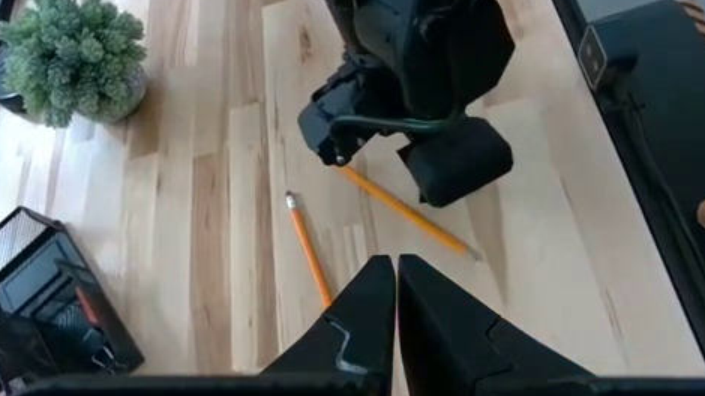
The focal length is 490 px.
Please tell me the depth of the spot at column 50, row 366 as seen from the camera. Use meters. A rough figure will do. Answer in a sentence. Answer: The range from the camera to the spot at column 50, row 366 is 0.43 m.
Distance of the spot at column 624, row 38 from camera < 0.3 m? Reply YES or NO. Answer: NO.
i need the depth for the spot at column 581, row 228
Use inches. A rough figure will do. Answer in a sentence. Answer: The depth of the spot at column 581, row 228 is 16 in.
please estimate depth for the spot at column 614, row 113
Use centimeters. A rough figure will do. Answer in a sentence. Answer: The spot at column 614, row 113 sits 42 cm from the camera.
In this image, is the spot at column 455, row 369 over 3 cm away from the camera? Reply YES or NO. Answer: YES.
